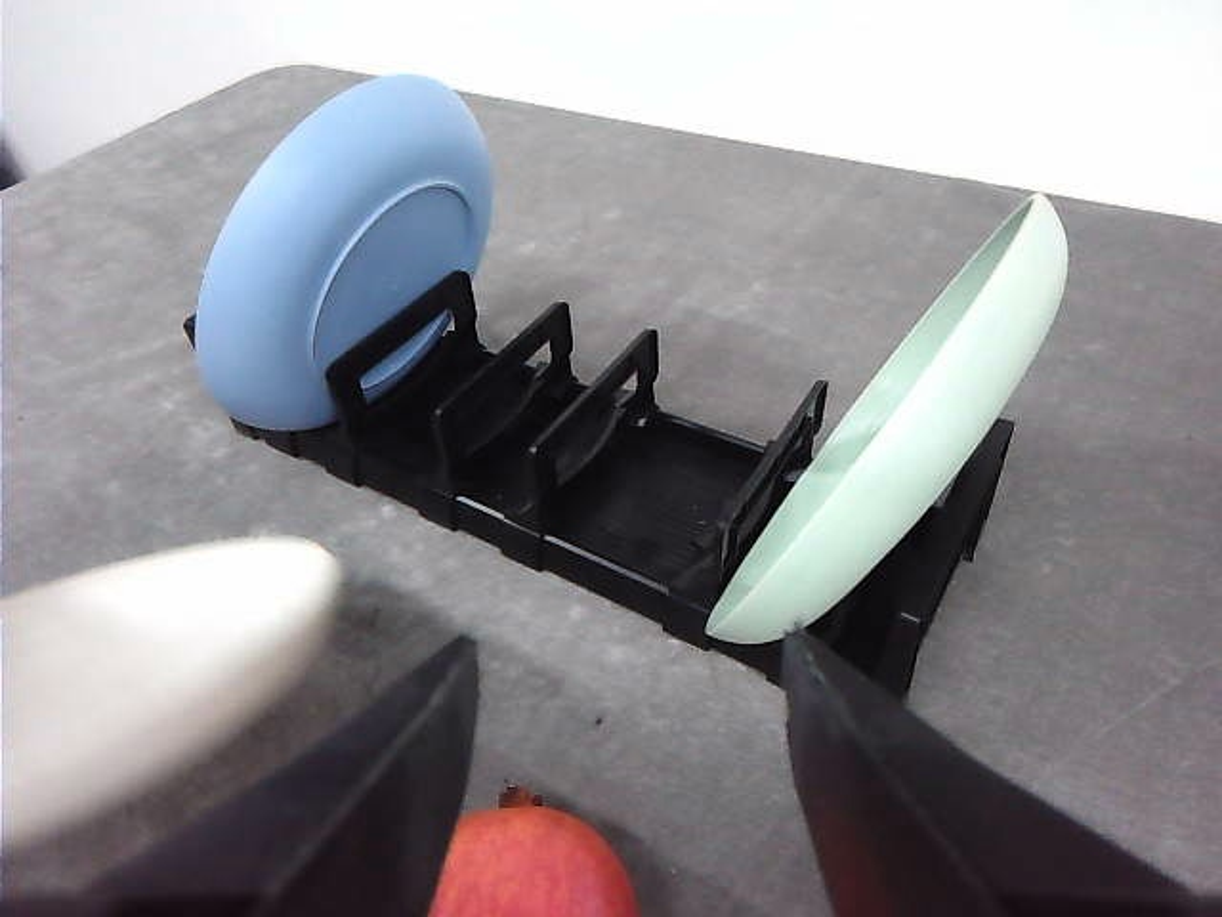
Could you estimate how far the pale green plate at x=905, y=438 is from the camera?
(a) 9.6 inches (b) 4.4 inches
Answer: (a) 9.6 inches
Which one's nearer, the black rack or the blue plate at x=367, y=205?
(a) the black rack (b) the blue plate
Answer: (b) the blue plate
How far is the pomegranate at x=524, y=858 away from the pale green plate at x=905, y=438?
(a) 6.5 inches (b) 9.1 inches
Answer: (a) 6.5 inches
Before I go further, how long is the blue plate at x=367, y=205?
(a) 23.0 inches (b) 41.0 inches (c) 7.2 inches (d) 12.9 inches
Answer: (c) 7.2 inches
